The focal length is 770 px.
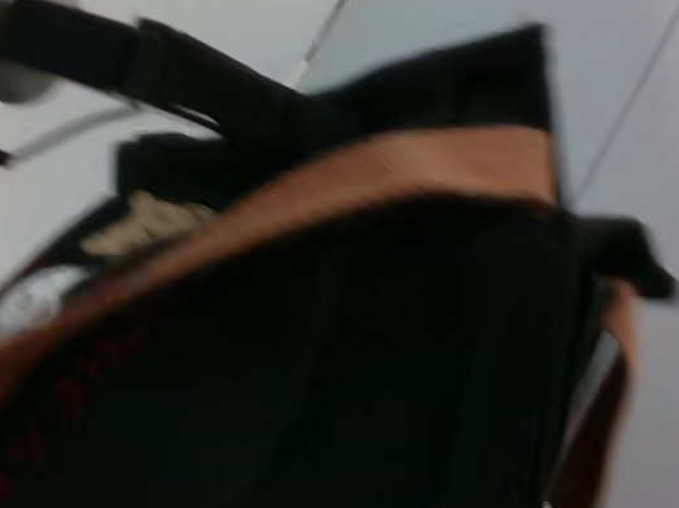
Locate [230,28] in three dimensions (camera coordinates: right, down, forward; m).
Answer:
(-0.115, -0.238, 0.821)

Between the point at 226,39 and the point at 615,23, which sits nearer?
the point at 615,23

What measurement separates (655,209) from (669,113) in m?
0.081

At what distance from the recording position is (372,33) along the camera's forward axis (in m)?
0.819

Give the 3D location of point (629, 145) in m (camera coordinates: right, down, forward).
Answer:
(0.231, -0.087, 0.615)

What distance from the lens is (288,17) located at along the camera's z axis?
0.857 m

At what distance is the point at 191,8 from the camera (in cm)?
78.8

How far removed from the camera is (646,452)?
1.726 feet

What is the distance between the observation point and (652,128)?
609 millimetres

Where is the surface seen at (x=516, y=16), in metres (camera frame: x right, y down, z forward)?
(0.165, -0.222, 0.719)

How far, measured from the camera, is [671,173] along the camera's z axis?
589 mm

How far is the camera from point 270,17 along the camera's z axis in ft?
2.771

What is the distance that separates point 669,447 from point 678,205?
17.8 cm

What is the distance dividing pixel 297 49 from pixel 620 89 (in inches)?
15.04

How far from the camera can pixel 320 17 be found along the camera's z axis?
882 millimetres

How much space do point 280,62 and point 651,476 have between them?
1.890 ft

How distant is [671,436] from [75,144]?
58.8cm

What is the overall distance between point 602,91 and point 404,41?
0.743ft

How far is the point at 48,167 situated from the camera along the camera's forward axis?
762mm
